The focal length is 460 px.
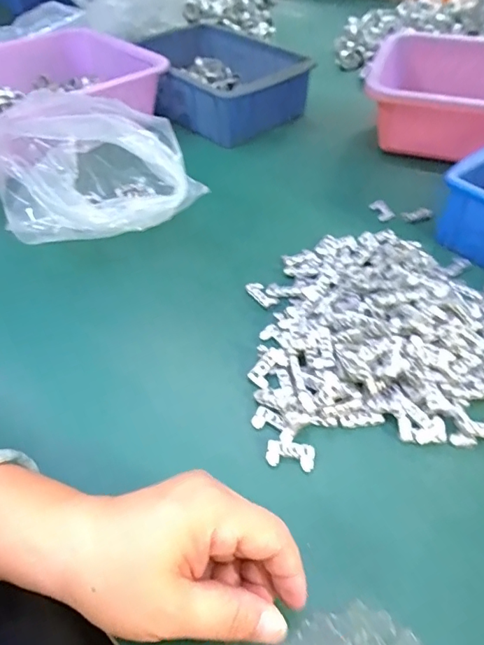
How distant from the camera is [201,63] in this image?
28.06 inches

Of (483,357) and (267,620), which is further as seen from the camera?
(483,357)

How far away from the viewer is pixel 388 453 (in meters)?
0.309

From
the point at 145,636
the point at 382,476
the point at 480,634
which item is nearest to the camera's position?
the point at 145,636

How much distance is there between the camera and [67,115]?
42.9 cm

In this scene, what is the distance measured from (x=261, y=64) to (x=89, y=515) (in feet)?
2.154

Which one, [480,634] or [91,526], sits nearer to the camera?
[91,526]

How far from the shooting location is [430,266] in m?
0.417

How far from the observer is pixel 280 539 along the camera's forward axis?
214 millimetres

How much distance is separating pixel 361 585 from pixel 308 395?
0.389 ft

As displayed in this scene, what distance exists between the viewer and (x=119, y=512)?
0.687ft

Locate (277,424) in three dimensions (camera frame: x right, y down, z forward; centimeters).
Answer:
(2.5, 7.2, 32.0)

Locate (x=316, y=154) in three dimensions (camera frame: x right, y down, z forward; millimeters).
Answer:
(98, -221, 603)

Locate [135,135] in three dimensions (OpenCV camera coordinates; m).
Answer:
(-0.100, -0.175, 0.429)

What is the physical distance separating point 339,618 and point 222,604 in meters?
0.083

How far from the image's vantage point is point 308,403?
32.2 cm

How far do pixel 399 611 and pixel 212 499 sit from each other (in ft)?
0.425

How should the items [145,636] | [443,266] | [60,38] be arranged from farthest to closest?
[60,38] → [443,266] → [145,636]

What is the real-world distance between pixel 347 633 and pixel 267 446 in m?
0.111

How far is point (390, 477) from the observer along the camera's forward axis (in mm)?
299

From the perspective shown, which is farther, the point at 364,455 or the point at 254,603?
the point at 364,455

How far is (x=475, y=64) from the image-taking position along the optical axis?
678mm

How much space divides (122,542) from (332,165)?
0.517 m
